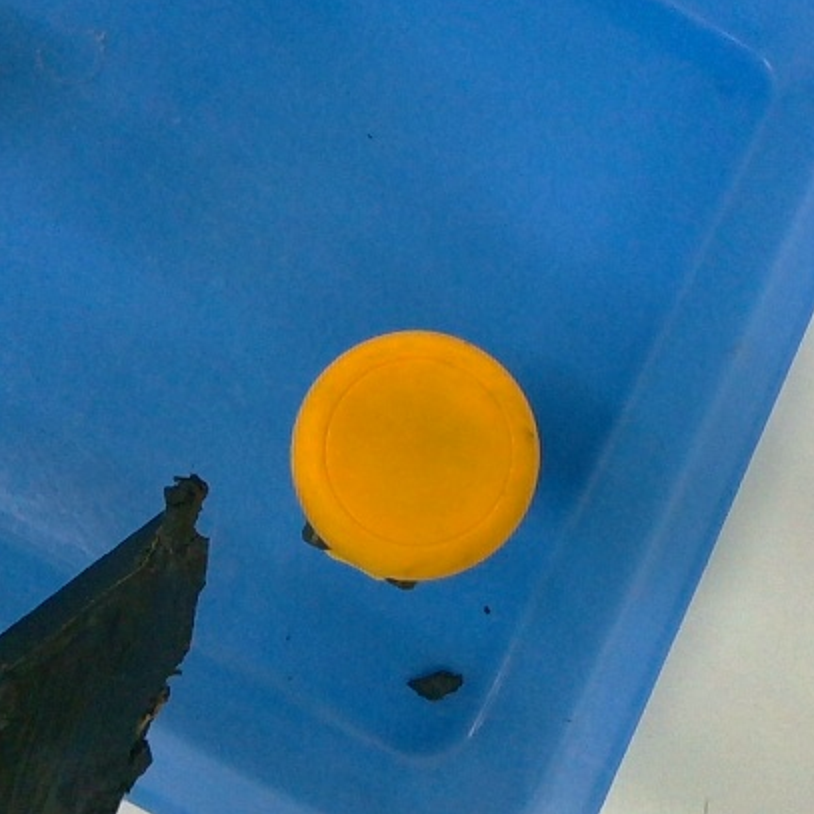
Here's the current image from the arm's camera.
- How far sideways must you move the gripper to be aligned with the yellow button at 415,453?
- Just about 1.6 cm to the left.
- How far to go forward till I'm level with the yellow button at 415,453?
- I'd say 2.0 cm.
